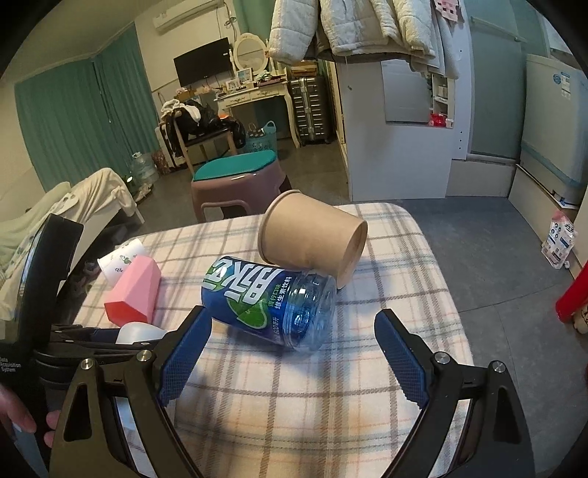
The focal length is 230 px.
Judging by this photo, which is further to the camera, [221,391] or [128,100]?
[128,100]

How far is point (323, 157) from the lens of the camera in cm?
187.4

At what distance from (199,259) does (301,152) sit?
1975 millimetres

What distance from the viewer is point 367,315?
8.13 inches

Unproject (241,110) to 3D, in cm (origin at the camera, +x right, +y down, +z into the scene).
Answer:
(-57.6, -148.7, 210.0)

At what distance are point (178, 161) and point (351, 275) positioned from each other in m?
2.871

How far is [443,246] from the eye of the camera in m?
0.905

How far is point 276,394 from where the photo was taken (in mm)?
165

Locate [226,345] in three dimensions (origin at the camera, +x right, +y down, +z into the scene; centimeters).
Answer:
(-6.9, 10.0, 20.8)

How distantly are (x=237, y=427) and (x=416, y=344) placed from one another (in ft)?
0.541

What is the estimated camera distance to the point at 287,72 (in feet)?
5.861

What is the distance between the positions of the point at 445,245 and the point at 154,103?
11.698 feet

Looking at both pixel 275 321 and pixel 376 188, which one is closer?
pixel 275 321

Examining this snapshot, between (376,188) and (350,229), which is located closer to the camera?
(350,229)

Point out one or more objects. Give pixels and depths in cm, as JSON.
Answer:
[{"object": "bottle", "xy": [268, 303], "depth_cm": 16.3}]

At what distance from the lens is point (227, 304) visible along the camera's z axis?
180 millimetres

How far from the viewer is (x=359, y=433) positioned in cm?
12.6

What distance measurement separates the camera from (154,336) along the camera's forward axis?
0.168m
